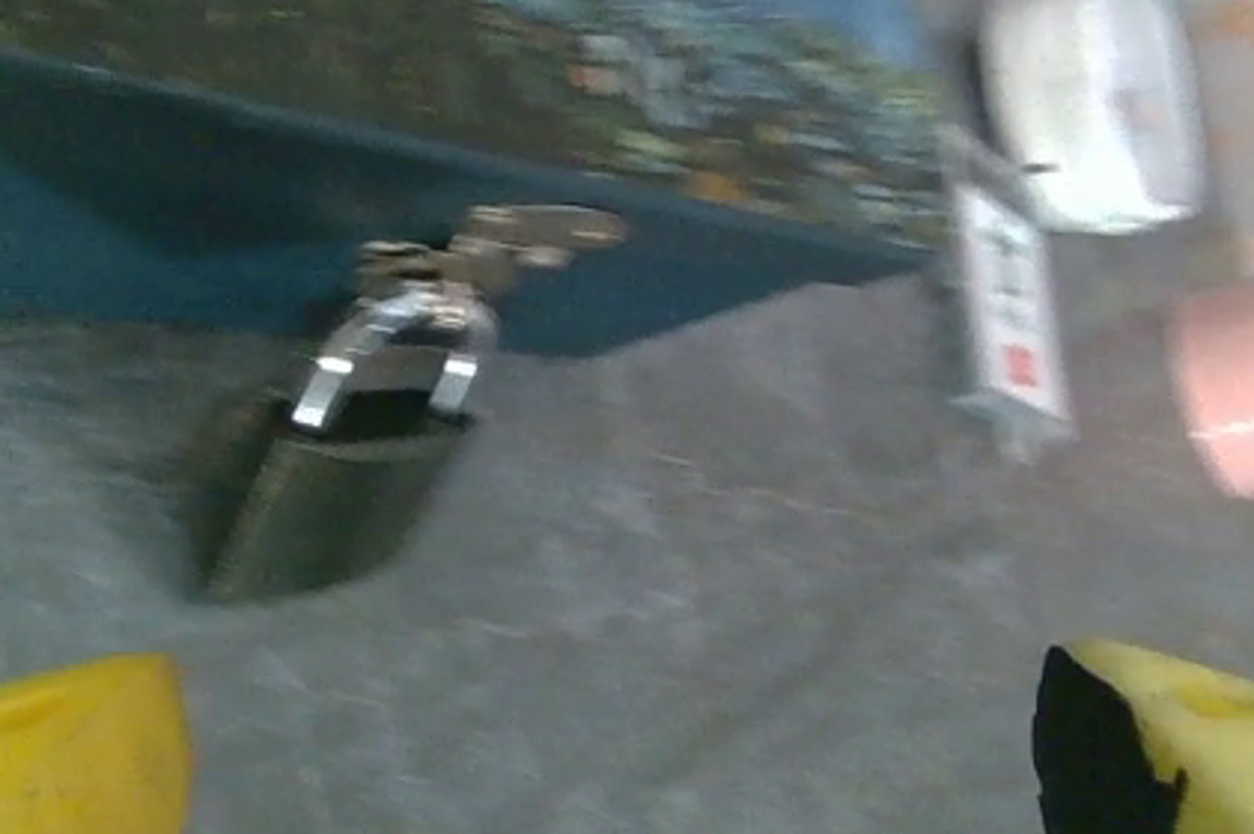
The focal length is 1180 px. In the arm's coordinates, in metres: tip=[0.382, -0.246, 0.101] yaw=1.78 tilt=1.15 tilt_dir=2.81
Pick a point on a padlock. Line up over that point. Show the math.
Padlock: pixel (332, 466)
Where the gripper would land: (108, 754)
Error right in the image ≈ 0.010 m
Error up in the image ≈ 0.034 m
Image right, in the arm's axes = (cos(yaw), sin(yaw)) = (cos(1.78), sin(1.78)) = (-0.208, 0.978)
Image up, in the arm's axes = (-sin(yaw), cos(yaw)) = (-0.978, -0.208)
Move = error right × image right + error up × image up = 0.010 × (-0.208, 0.978) + 0.034 × (-0.978, -0.208) = (-0.035, 0.003) m
New position = tip + move = (0.382, -0.246) + (-0.035, 0.003) = (0.347, -0.243) m
Length of the move = √((-0.035)² + 0.003²) = 0.035 m
Lined up to begin with (within 0.02 m)? 0.035 ≥ 0.02, so no
